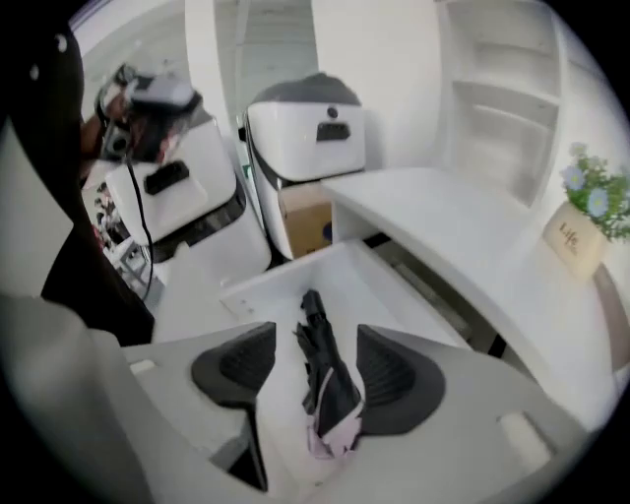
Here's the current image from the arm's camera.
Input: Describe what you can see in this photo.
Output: A gripper with two black, ridged fingers points at a folded dark umbrella in an open white drawer. To the right is a white desk with shelves and a potted plant with blue flowers. Behind are white machines with dark trim, and a dark, blurry figure with some equipment is at the left.
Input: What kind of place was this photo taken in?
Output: It is an indoor room with white furniture and several white machines.
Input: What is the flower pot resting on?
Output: The white desk
Input: Tell me the distance from the camera to pixel (371, 147). (Unit: cm)
Output: 77.4 centimetres
Input: Tell me which of the drawer floor located at (370, 286) and pixel (270, 238) sits nearer to the lens.
Output: the drawer floor located at (370, 286)
